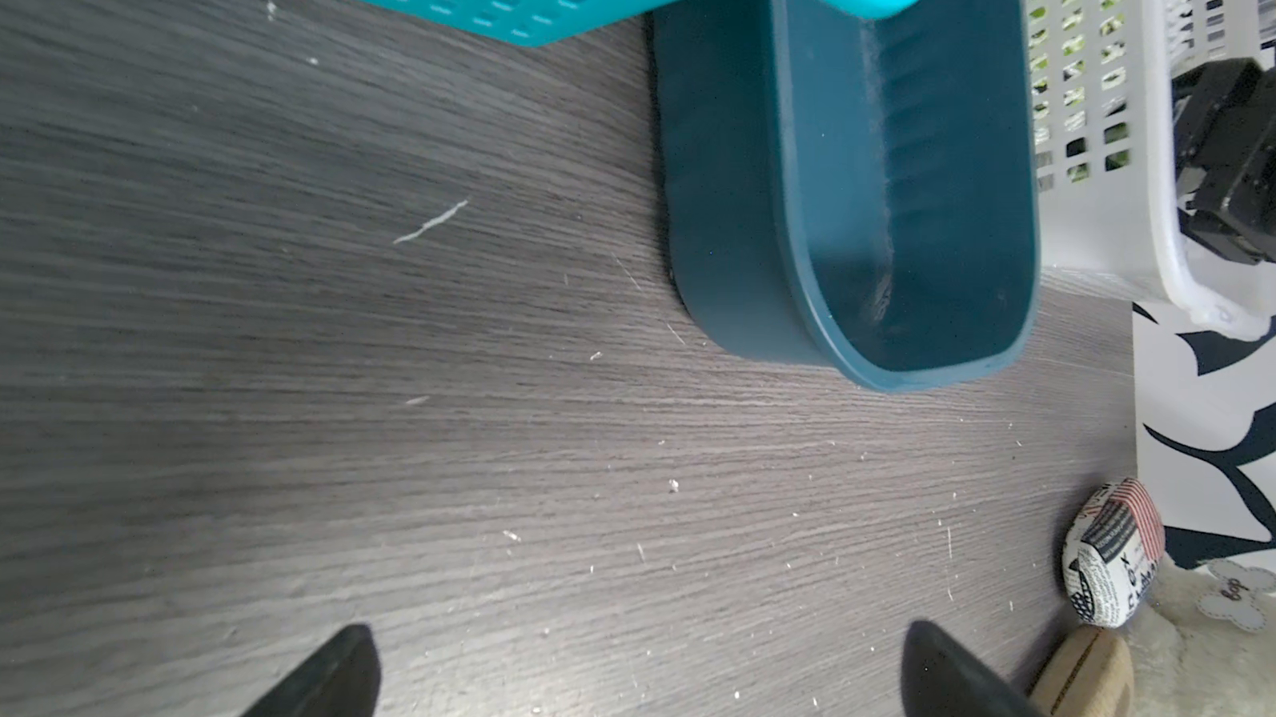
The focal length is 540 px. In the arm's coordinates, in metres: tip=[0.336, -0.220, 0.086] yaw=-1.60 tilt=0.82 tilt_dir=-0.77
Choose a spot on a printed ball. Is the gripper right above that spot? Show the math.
Printed ball: at (1109, 555)
Spot straight below the gripper: (483, 565)
Error right in the image ≈ 0.442 m
Error up in the image ≈ -0.054 m
Image right, in the arm's axes = (cos(yaw), sin(yaw)) = (cos(-1.60), sin(-1.60)) = (-0.029, -1.000)
Image up, in the arm's axes = (-sin(yaw), cos(yaw)) = (1.000, -0.029)
Move = error right × image right + error up × image up = 0.442 × (-0.029, -1.000) + (-0.054) × (1.000, -0.029) = (-0.067, -0.440) m
New position = tip + move = (0.336, -0.220) + (-0.067, -0.440) = (0.269, -0.660) m
Length of the move = √((-0.067)² + (-0.440)²) = 0.445 m
Lined up (within 0.02 m)? 0.445 ≥ 0.02, so no
